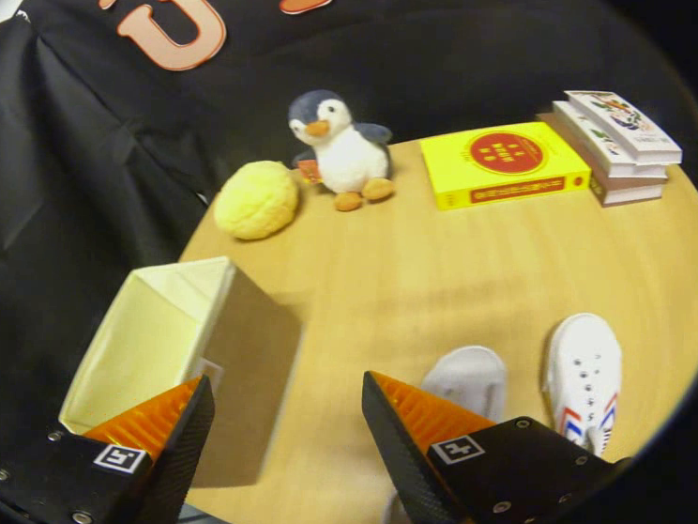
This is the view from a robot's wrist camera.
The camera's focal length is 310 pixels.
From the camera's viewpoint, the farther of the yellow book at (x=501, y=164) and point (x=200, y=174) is point (x=200, y=174).
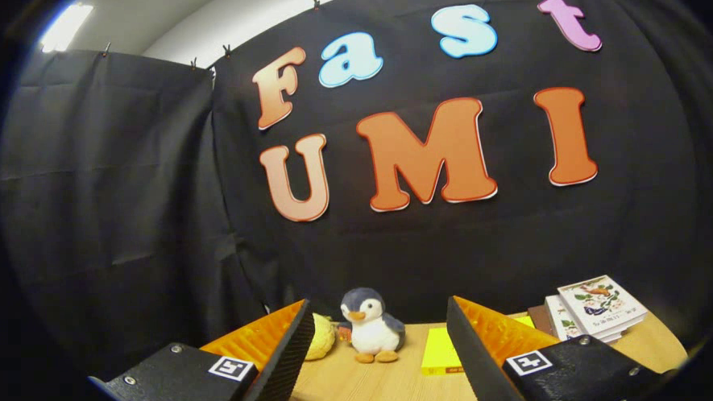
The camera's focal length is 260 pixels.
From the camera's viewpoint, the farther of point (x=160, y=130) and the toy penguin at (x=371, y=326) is point (x=160, y=130).
